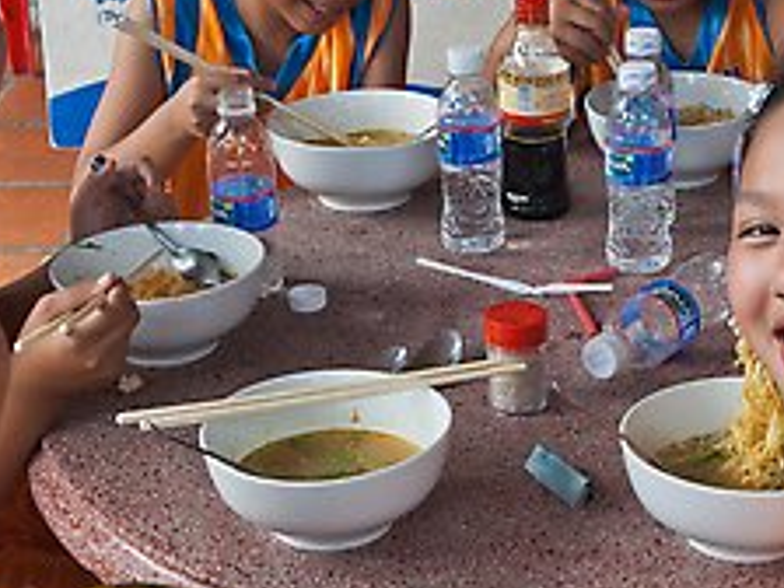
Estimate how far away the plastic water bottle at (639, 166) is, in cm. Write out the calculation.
Opposite edges: (641, 59), (639, 275)
Actual size ≈ 29.2 cm
Size in pixels = sqrt((641 - 639)^2 + (275 - 59)^2) = 216 px
Focal length ≈ 1800 px
Distance = focal length * actual size / size in pixels = 1800 * 29.2 / 216 = 243.3 cm
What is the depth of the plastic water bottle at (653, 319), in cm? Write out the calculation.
Opposite edges: (581, 365), (724, 282)
Actual size ≈ 19.1 cm
Size in pixels = sqrt((724 - 581)^2 + (365 - 282)^2) = 165 px
Distance = focal length * actual size / size in pixels = 1800 * 19.1 / 165 = 208.4 cm
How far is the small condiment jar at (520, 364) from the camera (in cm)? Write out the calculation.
Opposite edges: (514, 300), (516, 415)
Actual size ≈ 12.7 cm
Size in pixels = sqrt((516 - 514)^2 + (415 - 300)^2) = 115 px
Distance = focal length * actual size / size in pixels = 1800 * 12.7 / 115 = 198.8 cm
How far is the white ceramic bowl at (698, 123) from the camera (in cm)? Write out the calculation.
Opposite edges: (585, 96), (762, 96)
Actual size ≈ 26.5 cm
Size in pixels = 762 - 585 = 177 px
Distance = focal length * actual size / size in pixels = 1800 * 26.5 / 177 = 269.5 cm
